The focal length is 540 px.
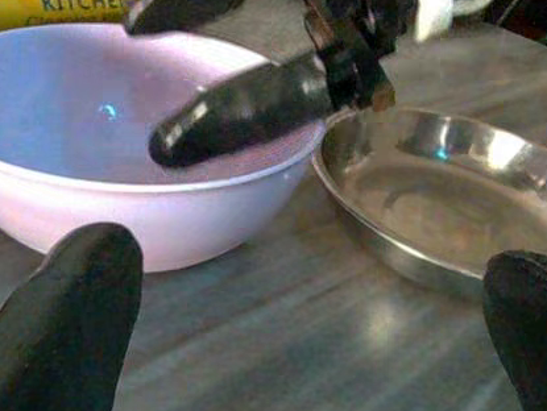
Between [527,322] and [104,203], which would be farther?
[104,203]

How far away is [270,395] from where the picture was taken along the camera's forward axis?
0.18 m

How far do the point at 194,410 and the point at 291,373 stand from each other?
0.121 ft

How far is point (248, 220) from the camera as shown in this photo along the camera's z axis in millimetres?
185

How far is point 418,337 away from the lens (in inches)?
8.27

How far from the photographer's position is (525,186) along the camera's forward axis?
0.999 feet

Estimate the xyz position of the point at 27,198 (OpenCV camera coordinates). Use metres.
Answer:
(-0.073, -0.002, 0.159)

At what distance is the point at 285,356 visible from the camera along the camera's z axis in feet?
0.62

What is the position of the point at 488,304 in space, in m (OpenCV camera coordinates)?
(0.040, 0.019, 0.098)

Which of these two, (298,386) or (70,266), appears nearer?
(70,266)

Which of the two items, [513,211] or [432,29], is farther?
[513,211]

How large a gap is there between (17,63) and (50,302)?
0.635 feet

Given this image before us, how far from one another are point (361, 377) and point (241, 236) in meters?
0.07

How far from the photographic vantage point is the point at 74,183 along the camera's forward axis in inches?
5.93

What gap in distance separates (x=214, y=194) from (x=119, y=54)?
5.06 inches

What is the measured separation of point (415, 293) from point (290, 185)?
8.4cm

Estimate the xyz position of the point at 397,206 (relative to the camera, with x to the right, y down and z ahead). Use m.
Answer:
(0.064, 0.001, 0.276)

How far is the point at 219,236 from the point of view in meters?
0.18

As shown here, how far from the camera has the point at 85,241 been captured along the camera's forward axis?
0.09 meters

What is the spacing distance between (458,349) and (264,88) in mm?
127

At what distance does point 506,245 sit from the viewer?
0.27 metres

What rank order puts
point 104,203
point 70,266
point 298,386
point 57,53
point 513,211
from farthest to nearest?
point 513,211 > point 57,53 > point 298,386 > point 104,203 > point 70,266

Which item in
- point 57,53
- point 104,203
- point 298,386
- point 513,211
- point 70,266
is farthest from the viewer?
point 513,211
